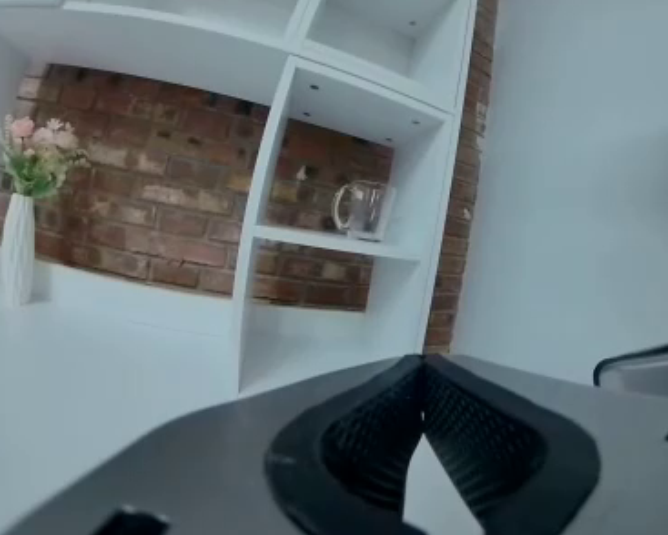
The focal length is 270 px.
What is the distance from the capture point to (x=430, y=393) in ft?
0.324

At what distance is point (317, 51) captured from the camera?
33.4cm

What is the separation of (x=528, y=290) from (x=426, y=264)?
14.37 inches

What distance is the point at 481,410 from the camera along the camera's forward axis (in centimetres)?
6.9

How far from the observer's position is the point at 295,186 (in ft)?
2.189

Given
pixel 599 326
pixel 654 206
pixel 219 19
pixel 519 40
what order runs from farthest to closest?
pixel 519 40, pixel 219 19, pixel 599 326, pixel 654 206

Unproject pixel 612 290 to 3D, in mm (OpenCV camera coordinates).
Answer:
(541, 72, 372)

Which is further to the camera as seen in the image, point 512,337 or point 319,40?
point 512,337

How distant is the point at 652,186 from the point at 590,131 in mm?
207

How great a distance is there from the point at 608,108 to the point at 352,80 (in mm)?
584

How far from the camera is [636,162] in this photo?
0.303 meters

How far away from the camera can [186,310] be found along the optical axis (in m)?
0.596

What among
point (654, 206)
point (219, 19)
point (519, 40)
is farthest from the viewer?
point (519, 40)

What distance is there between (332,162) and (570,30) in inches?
31.13

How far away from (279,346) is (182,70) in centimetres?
57.2

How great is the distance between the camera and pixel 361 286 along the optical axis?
0.746 metres

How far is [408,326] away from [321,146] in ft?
1.570

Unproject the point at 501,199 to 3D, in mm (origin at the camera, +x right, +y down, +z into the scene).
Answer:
(478, -191, 673)

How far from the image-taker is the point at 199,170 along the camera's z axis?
0.621 metres

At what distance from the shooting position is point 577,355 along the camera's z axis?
43.9cm

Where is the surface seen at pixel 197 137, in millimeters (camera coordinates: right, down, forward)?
(-335, -288, 604)

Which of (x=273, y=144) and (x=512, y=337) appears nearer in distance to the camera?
(x=273, y=144)

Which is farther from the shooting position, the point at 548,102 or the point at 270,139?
the point at 548,102
